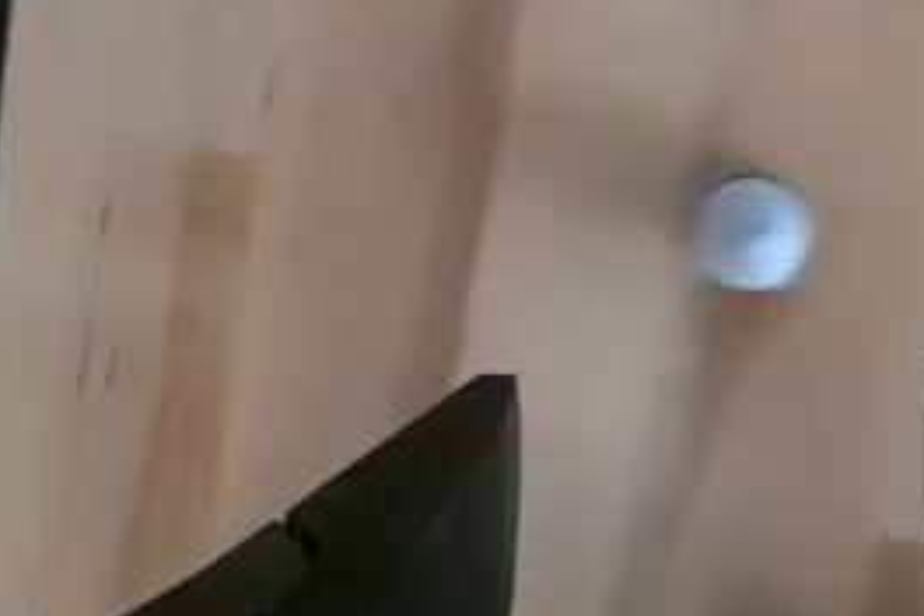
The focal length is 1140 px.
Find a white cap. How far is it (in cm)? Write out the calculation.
Pixel: (754, 218)
Edge pixels: (694, 232), (810, 232)
Apparent span = 810 − 694 = 116 px
Physical span ≈ 1.8 cm
Distance from the camera = focal length × physical span / apparent span = 1140 × 1.8 / 116 = 17.7 cm
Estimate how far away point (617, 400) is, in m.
0.222
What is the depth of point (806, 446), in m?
0.223
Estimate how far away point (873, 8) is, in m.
0.212
